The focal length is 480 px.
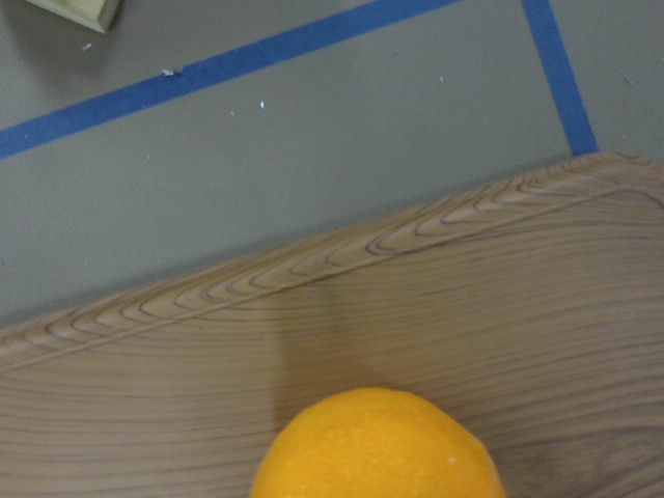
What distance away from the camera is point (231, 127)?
17.8cm

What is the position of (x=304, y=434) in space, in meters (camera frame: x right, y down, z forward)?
(-0.008, 0.051, 0.135)

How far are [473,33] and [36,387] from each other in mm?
202

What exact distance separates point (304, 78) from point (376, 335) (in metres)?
0.10

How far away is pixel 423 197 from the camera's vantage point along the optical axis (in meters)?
0.18

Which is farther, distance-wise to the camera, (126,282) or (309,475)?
(126,282)

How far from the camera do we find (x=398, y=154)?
17.8cm

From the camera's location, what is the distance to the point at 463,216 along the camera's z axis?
6.61 inches

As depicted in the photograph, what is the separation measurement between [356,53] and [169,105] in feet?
0.23

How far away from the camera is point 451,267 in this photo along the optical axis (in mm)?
168

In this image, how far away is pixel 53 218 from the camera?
0.18 meters

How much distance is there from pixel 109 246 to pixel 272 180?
0.214ft

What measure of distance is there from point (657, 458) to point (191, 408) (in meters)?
0.17

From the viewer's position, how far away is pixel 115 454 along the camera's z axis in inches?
6.63

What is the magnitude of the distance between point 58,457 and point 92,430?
0.02 metres

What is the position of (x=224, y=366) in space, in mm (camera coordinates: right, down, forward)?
(-37, 40, 167)

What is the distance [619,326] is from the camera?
16.9 cm

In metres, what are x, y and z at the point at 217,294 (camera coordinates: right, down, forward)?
(-0.040, 0.015, 0.167)

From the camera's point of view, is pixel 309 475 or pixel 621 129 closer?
pixel 309 475

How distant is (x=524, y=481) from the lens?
0.17 m

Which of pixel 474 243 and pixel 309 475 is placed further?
pixel 474 243
